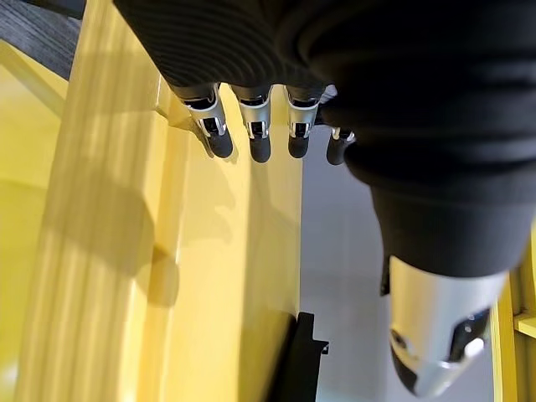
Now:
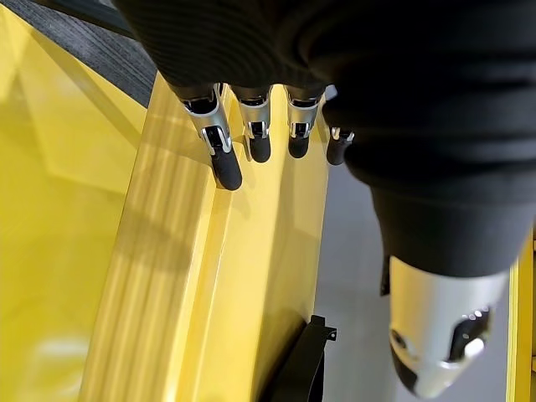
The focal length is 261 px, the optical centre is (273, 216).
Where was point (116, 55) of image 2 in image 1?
[61, 47]
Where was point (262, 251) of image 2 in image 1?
[234, 236]
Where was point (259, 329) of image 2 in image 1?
[239, 323]
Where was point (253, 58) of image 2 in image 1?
on the gripper
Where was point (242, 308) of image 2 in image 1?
[215, 301]
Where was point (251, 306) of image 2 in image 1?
[227, 298]
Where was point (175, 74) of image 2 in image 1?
on the gripper
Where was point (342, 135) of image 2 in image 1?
on the gripper
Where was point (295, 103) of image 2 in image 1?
on the gripper
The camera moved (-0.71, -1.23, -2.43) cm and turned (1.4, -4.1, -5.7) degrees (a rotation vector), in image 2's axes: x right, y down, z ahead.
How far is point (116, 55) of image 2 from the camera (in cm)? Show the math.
Match in image 1: (61, 47)
Lens distortion: small
Corrected for the turn = (61, 47) rotated by (-1.4, 4.1, 5.7) degrees = (109, 46)
Parallax in y = 46 - 55 = -9 px, too small to triangulate
Depth ~ 70.8 cm
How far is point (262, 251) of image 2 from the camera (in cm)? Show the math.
Match in image 1: (234, 236)
Lens distortion: small
Corrected for the turn = (234, 236) rotated by (-1.4, 4.1, 5.7) degrees = (251, 239)
Parallax in y = 239 - 251 = -12 px
Pixels from centre = 239 - 216 = 23 px
Depth = (focal length * move down - pixels from centre * move ahead) / parallax = (261 * (-1.23) - 23 * (-2.43)) / (-12) = (-321.03 - (-55.89)) / (-12) = -265.14 / (-12) = 22.1 cm
